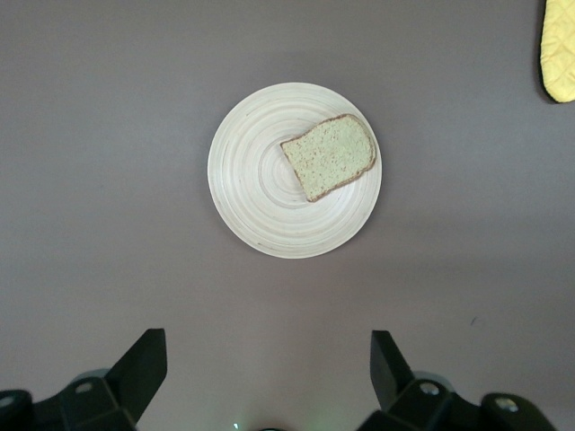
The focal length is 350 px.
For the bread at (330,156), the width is 14 cm.
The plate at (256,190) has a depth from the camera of 64 cm.
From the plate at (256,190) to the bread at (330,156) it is 15 cm.
